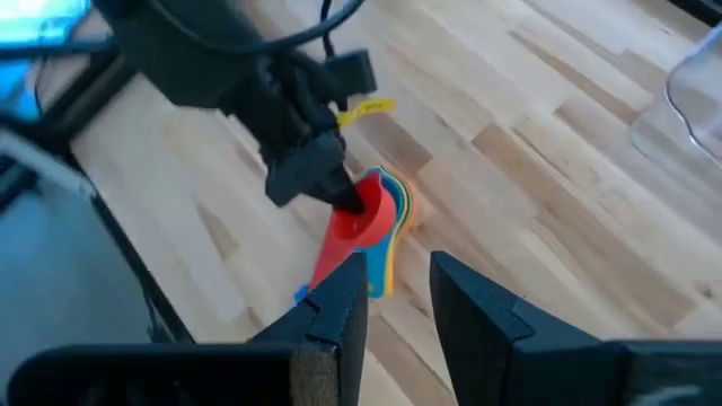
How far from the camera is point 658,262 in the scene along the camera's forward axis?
38.7 cm

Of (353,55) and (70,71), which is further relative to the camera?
(70,71)

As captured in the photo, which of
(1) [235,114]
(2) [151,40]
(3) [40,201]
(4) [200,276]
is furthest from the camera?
(3) [40,201]

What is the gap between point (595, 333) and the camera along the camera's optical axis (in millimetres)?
390

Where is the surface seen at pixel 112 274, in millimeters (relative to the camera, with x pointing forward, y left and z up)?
(548, 387, -108)

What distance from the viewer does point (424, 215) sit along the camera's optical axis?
1.487 ft

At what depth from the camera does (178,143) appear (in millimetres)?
559

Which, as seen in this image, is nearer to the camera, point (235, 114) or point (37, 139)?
point (235, 114)

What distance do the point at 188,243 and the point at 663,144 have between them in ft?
2.01

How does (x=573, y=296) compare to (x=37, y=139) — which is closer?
(x=573, y=296)

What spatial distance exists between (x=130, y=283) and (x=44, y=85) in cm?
40.3

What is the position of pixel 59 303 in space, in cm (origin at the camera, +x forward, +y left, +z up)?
(56.4, 48.1, -15.7)

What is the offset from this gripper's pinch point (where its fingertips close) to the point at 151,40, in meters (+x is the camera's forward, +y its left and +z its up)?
(0.071, 0.118, 0.100)

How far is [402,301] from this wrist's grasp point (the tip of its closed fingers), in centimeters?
35.0

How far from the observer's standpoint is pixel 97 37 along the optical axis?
0.63 metres

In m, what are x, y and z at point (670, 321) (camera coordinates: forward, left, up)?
(0.375, -0.314, -0.123)

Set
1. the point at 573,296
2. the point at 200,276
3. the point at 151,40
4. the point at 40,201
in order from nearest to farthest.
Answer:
the point at 151,40, the point at 573,296, the point at 200,276, the point at 40,201

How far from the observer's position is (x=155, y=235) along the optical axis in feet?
1.78

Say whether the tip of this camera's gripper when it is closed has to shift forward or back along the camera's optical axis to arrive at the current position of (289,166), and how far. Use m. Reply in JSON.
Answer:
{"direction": "forward", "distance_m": 0.124}

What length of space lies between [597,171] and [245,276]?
1.499 ft

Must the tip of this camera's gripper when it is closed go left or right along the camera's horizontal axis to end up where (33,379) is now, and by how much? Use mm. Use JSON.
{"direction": "left", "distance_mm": 43}

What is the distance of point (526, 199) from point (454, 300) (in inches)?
15.11

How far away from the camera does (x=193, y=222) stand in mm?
530

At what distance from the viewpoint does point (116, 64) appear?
597mm

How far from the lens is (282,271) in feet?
1.59

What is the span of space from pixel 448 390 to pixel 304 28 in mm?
522

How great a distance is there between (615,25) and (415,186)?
0.31 metres
